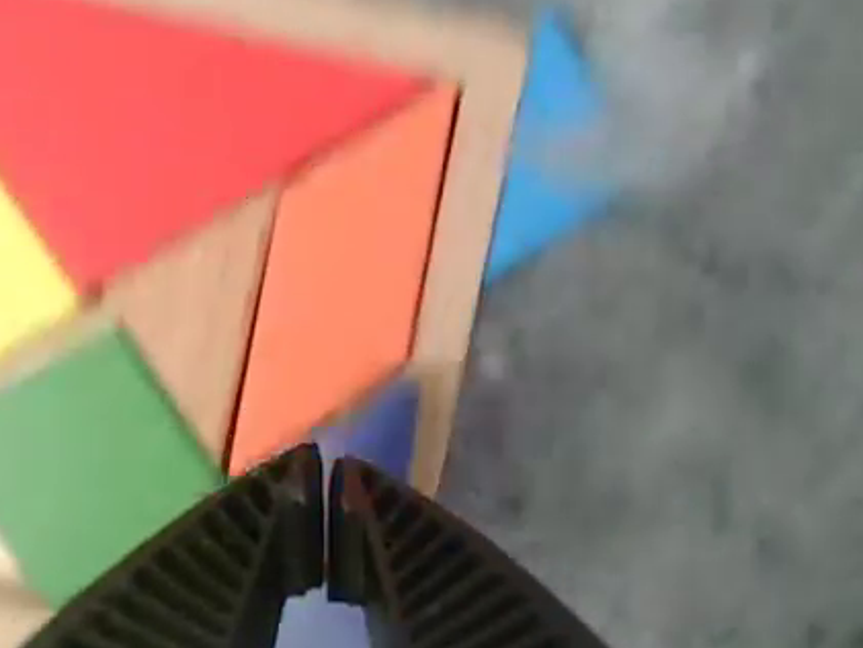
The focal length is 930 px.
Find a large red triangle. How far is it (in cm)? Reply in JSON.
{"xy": [124, 122], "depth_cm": 15.1}
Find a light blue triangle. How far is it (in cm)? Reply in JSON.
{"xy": [548, 195], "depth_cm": 15.9}
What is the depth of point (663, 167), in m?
0.164
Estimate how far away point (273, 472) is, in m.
0.120
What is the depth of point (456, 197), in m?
0.155
